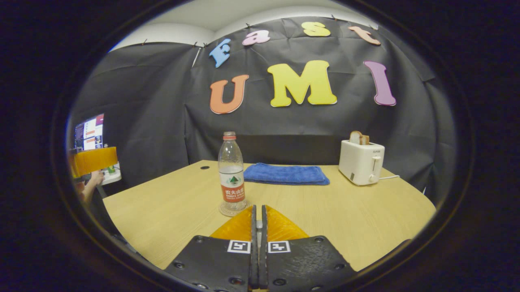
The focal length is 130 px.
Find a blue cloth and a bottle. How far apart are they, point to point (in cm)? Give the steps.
Blue cloth: at (266, 173), depth ≈ 54.8 cm
Bottle: at (230, 154), depth ≈ 29.8 cm
Offset in the image plane ≈ 14.1 cm
Depth offset = 54.8 - 29.8 = 25.0 cm
Total distance = sqrt(offset in the image plane^2 + depth offset^2) = sqrt(14.1^2 + 25.0^2) = 28.7 cm
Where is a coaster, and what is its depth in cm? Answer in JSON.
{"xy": [230, 213], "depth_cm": 30.0}
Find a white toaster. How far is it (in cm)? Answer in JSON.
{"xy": [362, 157], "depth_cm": 35.3}
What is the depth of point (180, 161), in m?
0.907
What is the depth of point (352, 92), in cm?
48.8
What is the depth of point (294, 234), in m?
0.079
